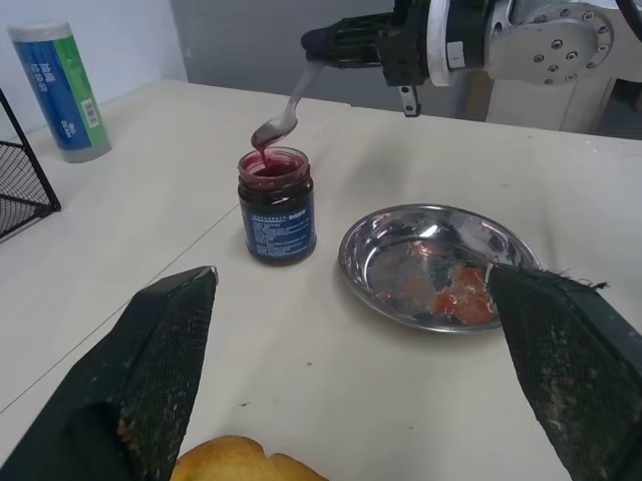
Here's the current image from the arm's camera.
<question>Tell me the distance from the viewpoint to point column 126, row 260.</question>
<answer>I'd estimate 329 millimeters.</answer>
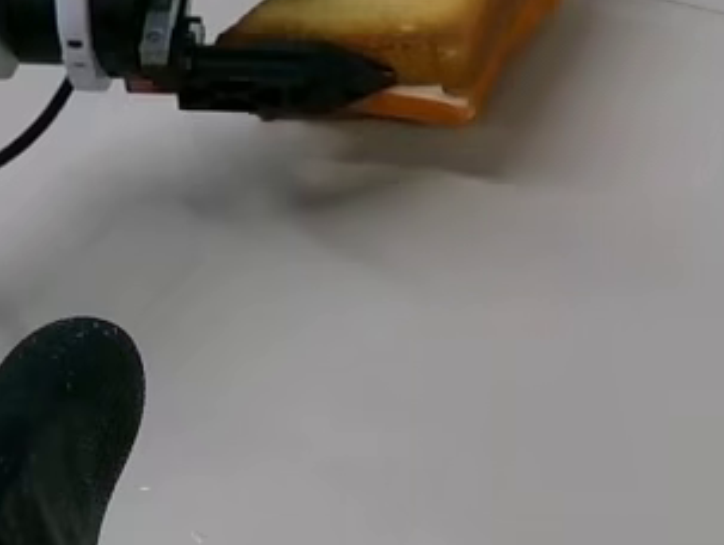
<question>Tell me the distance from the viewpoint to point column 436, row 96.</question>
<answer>I'd estimate 337 millimeters.</answer>
